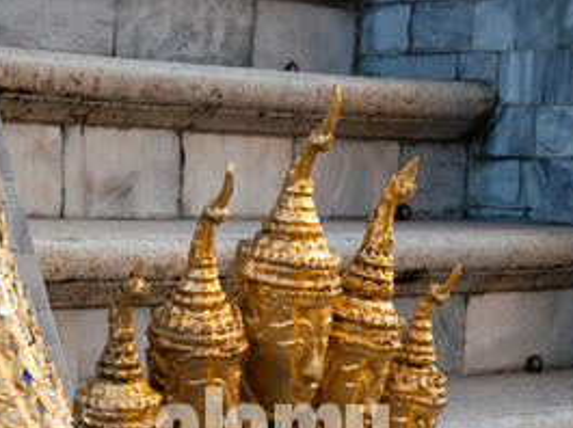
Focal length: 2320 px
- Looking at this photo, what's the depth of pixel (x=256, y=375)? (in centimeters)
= 321.2
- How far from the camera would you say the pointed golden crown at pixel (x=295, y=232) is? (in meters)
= 3.183
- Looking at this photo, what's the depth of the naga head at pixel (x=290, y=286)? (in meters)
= 3.161
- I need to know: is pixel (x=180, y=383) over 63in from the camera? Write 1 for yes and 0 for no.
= 1
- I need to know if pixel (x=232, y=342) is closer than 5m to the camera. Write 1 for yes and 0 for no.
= 1
